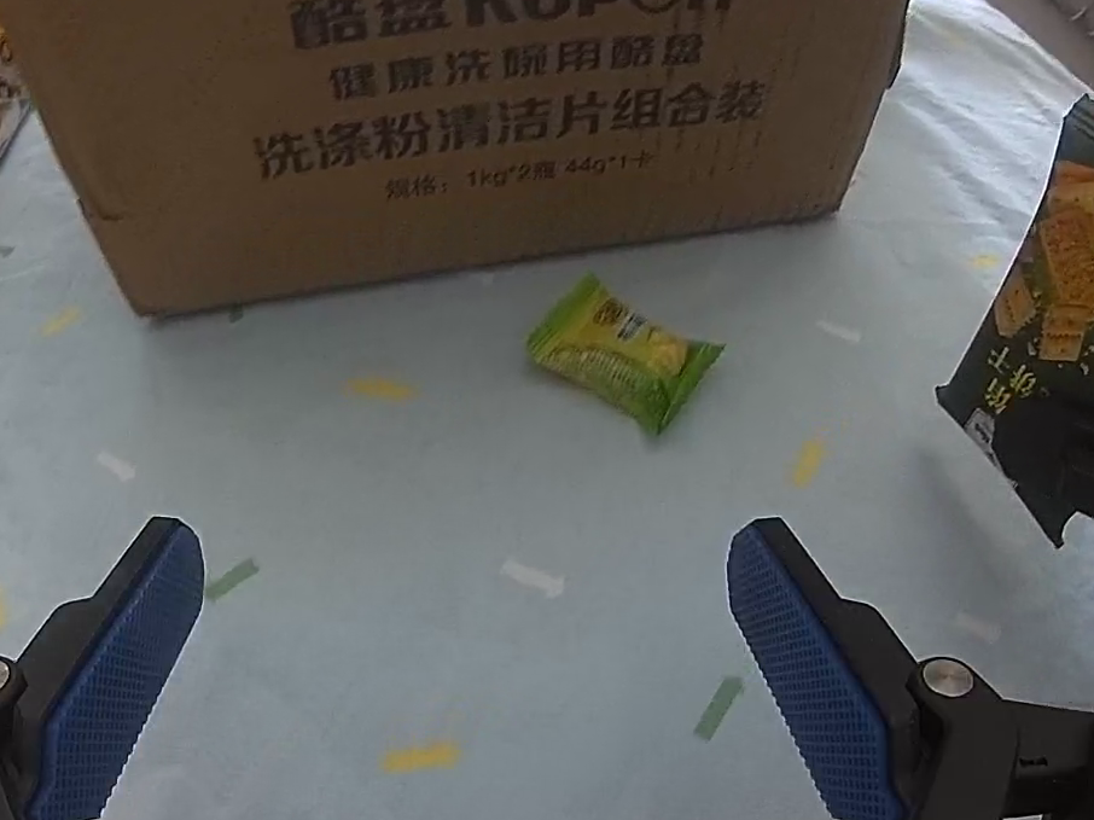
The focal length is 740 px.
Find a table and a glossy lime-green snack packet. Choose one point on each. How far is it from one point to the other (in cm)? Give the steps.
Table: at (475, 710), depth ≈ 14.1 cm
Glossy lime-green snack packet: at (623, 355), depth ≈ 18.1 cm
Difference across the image ≈ 8.2 cm
Depth difference = 18.1 - 14.1 = 4.0 cm
Total distance = √(difference across the image² + depth difference²) = √(8.2² + 4.0²) = 9.1 cm
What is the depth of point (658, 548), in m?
0.162
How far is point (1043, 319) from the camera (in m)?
0.124
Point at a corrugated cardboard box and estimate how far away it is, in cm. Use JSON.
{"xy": [461, 11], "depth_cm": 15.4}
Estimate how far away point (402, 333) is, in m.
0.208
